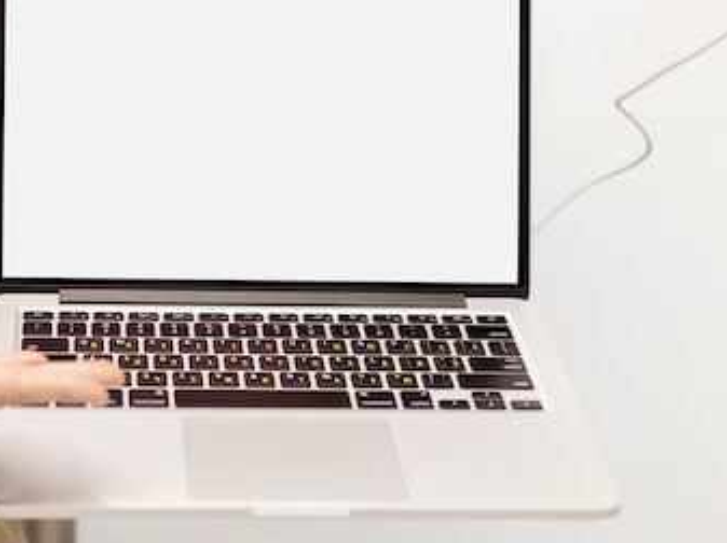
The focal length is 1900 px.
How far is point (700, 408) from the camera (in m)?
1.276
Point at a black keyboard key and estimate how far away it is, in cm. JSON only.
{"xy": [264, 399], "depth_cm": 103.9}
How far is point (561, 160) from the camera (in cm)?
125.3
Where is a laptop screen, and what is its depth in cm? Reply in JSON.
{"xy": [259, 110], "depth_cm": 113.5}
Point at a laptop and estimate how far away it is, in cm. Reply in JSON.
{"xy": [270, 235], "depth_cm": 113.2}
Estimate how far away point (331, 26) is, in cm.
113.2
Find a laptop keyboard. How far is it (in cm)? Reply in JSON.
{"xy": [298, 356], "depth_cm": 107.3}
